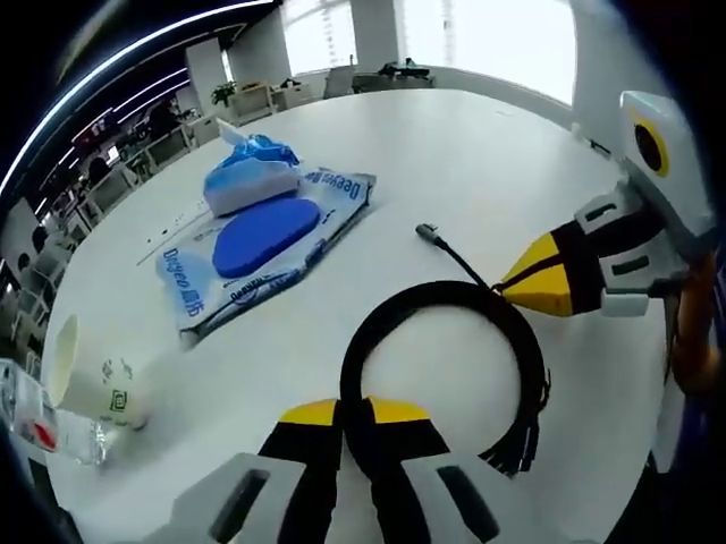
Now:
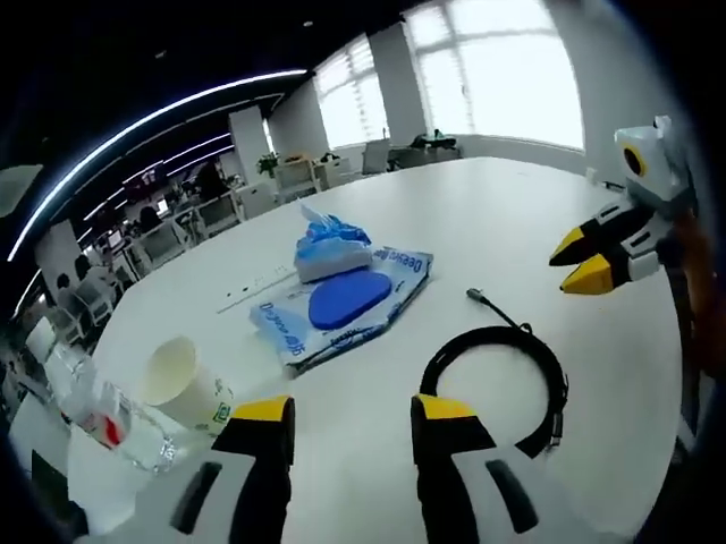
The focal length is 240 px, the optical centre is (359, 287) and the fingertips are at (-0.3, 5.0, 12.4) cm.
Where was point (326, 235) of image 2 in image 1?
[241, 156]
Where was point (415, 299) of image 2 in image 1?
[347, 234]
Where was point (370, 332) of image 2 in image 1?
[280, 281]
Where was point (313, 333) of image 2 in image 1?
[216, 285]
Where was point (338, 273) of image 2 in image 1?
[257, 203]
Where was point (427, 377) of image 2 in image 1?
[354, 349]
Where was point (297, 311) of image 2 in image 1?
[203, 255]
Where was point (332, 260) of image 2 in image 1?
[249, 186]
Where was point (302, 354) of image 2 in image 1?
[199, 314]
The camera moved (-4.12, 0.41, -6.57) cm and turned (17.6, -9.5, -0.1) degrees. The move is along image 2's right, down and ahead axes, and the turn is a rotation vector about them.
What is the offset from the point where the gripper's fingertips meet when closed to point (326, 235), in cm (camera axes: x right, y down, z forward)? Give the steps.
Match in image 1: (241, 156)
Lens distortion: too large to triangulate
Depth by eye ≈ 32.1 cm
Right of the camera ≈ -4.5 cm
Down from the camera ≈ -7.2 cm
Offset = (right, down, depth) - fingertips = (-4.5, -7.2, 32.1) - (-0.3, 5.0, 12.4) = (-4.2, -12.2, 19.7) cm
Would the fingertips close on that exact spot? no
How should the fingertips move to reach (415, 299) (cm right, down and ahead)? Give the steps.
Match in image 1: (347, 234)
Lens distortion: small
With the camera's turn undone = (347, 234) rotated by (-17.6, 9.5, 0.1) degrees = (387, 309)
Shift in x = 387 - 415 = -28 px
Pixels from centre = 387 - 359 = 28 px
Depth = (focal length · move right - pixels from centre · move ahead) / shift = (240 · (-4.12) - 28 · (-6.57)) / (-28) = (-988.8 - (-183.96)) / (-28) = -804.84 / (-28) = 28.7 cm
Right of the camera ≈ 6.9 cm
Down from the camera ≈ 1.5 cm
Offset = (right, down, depth) - fingertips = (6.9, 1.5, 28.7) - (-0.3, 5.0, 12.4) = (7.2, -3.5, 16.3) cm
Would the fingertips close on that exact spot? no
